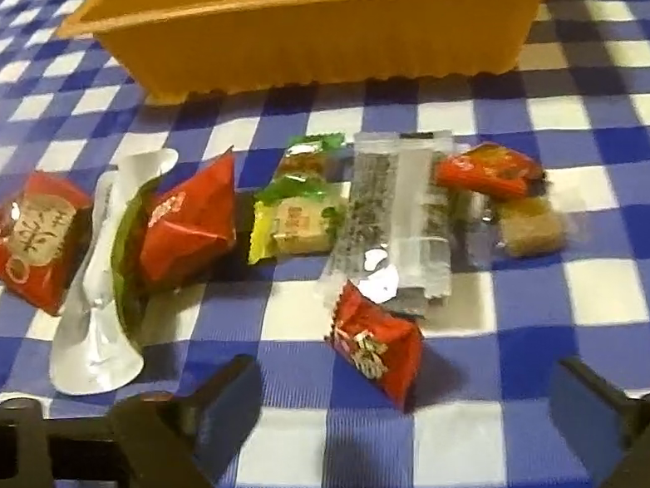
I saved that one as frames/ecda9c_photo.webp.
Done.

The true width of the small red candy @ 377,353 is 0.02m.
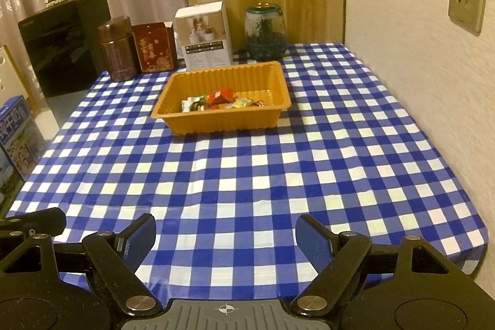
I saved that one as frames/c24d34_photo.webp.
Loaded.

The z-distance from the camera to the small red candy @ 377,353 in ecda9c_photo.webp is 0.18m.
